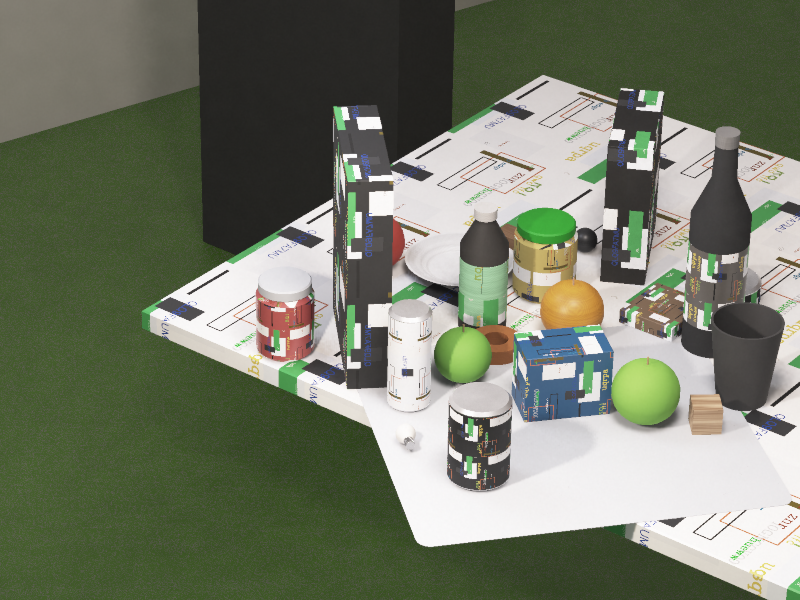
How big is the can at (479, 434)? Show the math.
Real span ~ 12.7 cm
Endpoints: (477, 491), (481, 382)
Span in pixels = sqrt((481 - 477)**2 + (491 - 382)**2) = 109 px
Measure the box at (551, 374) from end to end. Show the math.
Real span ~ 12.3 cm
Endpoints: (512, 378), (612, 368)
Span in pixels = sqrt((612 - 512)**2 + (378 - 368)**2) = 100 px
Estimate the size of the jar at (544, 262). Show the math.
Real span ~ 11.4 cm
Endpoints: (543, 295), (547, 208)
Span in pixels = sqrt((547 - 543)**2 + (295 - 208)**2) = 87 px
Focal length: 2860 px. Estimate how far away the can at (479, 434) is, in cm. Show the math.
Distance = focal length * real span / span in pixels = 2860 * 12.7 / 109 = 333.2 cm
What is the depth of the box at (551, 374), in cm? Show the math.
Distance = focal length * real span / span in pixels = 2860 * 12.3 / 100 = 351.8 cm
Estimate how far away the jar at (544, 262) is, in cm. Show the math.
Distance = focal length * real span / span in pixels = 2860 * 11.4 / 87 = 374.8 cm
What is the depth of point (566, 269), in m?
3.696
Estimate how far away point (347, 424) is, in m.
5.033
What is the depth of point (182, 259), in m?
5.531
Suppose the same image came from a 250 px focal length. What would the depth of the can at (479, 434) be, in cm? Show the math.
Distance = focal length * real span / span in pixels = 250 * 12.7 / 109 = 29.1 cm
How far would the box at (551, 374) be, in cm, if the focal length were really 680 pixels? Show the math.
Distance = focal length * real span / span in pixels = 680 * 12.3 / 100 = 83.6 cm
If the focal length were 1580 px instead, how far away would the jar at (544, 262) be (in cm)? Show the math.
Distance = focal length * real span / span in pixels = 1580 * 11.4 / 87 = 207.0 cm
